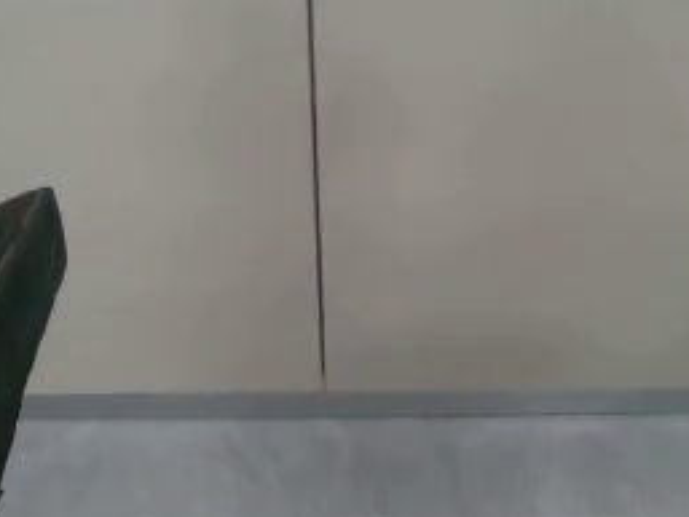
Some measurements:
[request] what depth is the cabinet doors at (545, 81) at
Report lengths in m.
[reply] 0.542 m
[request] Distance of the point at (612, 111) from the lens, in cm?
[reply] 56.1 cm
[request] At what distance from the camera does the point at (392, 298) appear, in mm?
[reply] 674 mm
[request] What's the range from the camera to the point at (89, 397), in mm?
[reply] 833 mm
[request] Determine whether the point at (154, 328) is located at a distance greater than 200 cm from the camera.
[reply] nope
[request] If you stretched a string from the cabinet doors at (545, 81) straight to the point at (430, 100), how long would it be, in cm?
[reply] 7.1 cm
